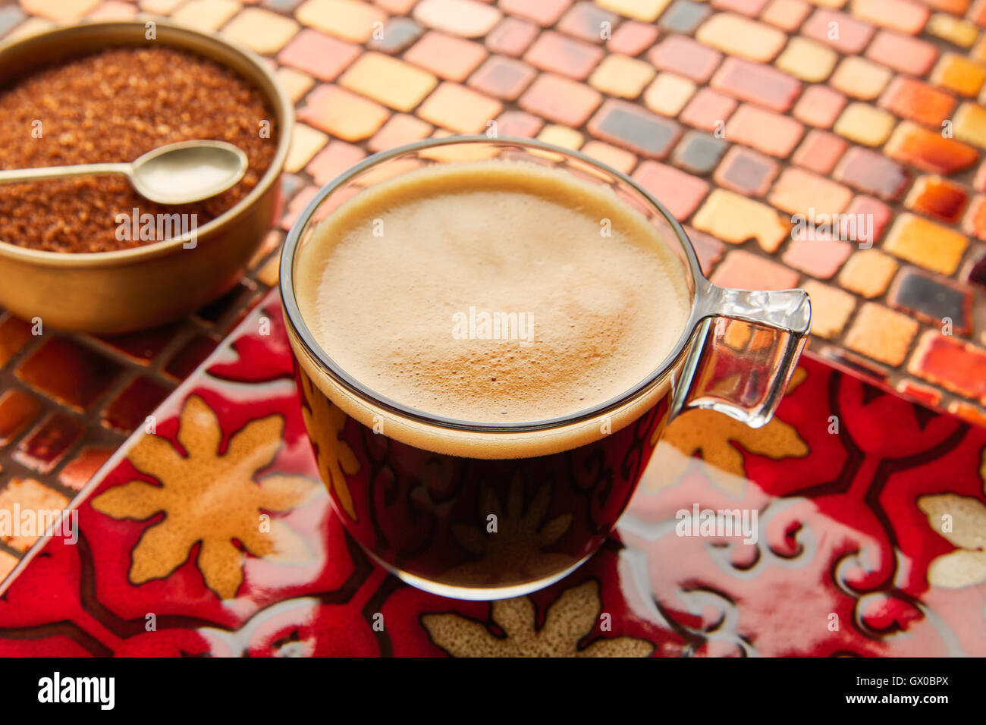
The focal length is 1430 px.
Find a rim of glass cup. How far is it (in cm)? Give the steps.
Position in the image: (453, 422)
Edge pixels: (282, 280), (708, 312)
Size in pixels = sqrt((708 - 282)^2 + (312 - 280)^2) = 427 px
Real size ≈ 8.2 cm
Depth = focal length * real size / size in pixels = 1430 * 8.2 / 427 = 27.5 cm
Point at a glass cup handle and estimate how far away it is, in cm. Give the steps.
Position in the image: (743, 352)
Edge pixels: (676, 414), (789, 289)
Size in pixels = sqrt((789 - 676)^2 + (414 - 289)^2) = 169 px
Real size ≈ 3.4 cm
Depth = focal length * real size / size in pixels = 1430 * 3.4 / 169 = 28.8 cm
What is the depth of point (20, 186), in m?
0.370
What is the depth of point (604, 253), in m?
0.302
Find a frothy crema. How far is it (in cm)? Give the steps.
Position in the image: (493, 291)
Edge pixels: (295, 279), (689, 306)
Size in pixels = sqrt((689 - 295)^2 + (306 - 279)^2) = 395 px
Real size ≈ 8.0 cm
Depth = focal length * real size / size in pixels = 1430 * 8.0 / 395 = 29.0 cm
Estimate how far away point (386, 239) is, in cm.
30.1
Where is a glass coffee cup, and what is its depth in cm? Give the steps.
Position in the image: (521, 468)
Edge pixels: (324, 479), (808, 306)
Size in pixels = sqrt((808 - 324)^2 + (479 - 306)^2) = 514 px
Real size ≈ 10.4 cm
Depth = focal length * real size / size in pixels = 1430 * 10.4 / 514 = 28.9 cm
